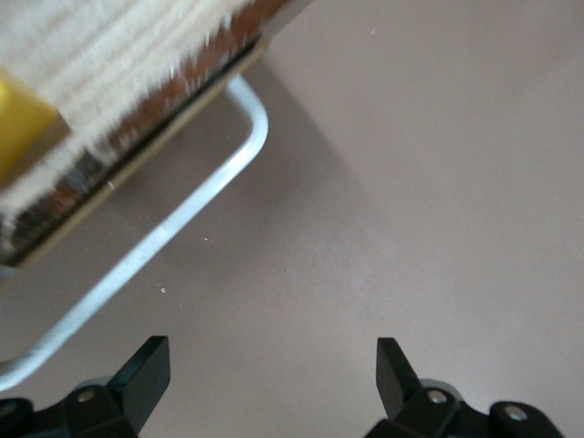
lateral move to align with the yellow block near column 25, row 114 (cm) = left by 10
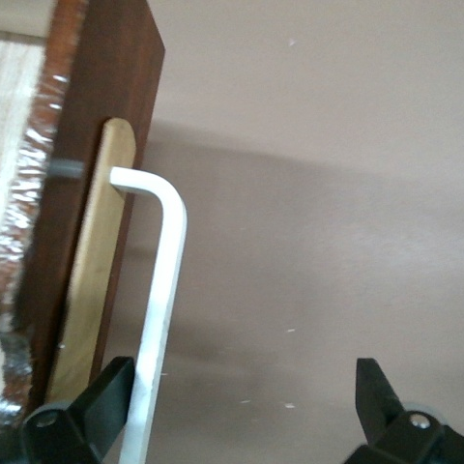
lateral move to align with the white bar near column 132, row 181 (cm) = left by 5
